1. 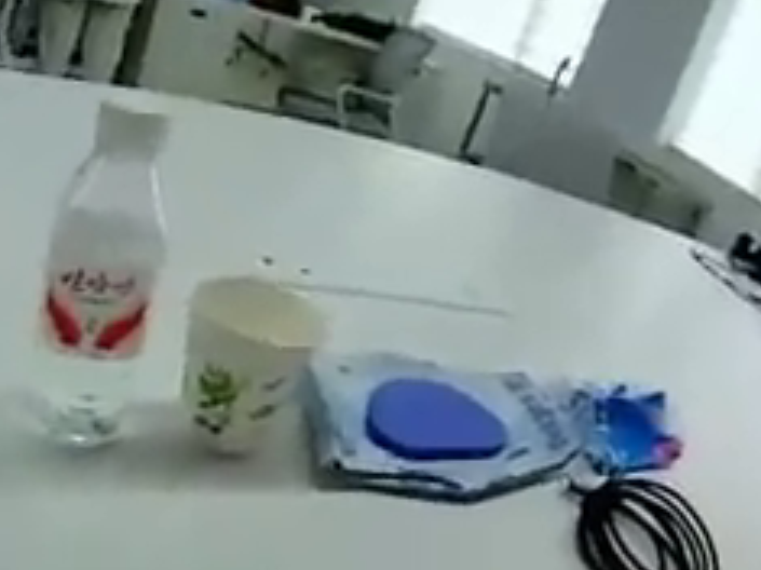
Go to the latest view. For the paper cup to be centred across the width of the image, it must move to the right.
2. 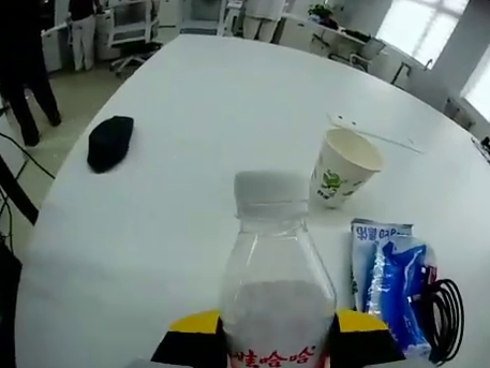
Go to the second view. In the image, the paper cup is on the right.
